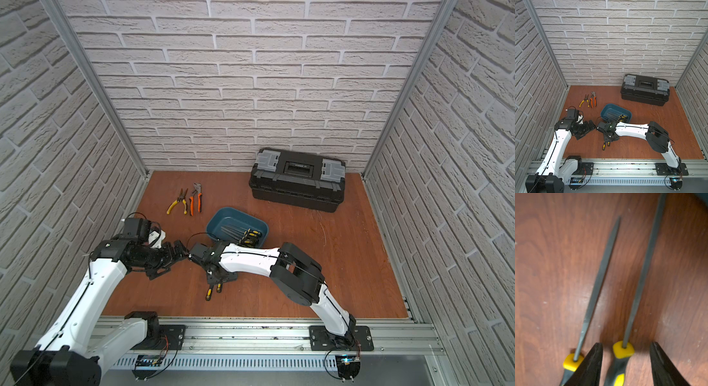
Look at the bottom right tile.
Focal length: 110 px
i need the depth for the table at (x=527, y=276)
The depth is 3.7 inches.
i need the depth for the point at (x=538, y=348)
The depth is 4.5 inches.
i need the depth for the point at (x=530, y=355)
The depth is 4.6 inches.
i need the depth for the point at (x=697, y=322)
The depth is 3.1 inches.
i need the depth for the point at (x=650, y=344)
The depth is 3.6 inches.
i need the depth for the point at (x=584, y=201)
The depth is 2.8 inches.
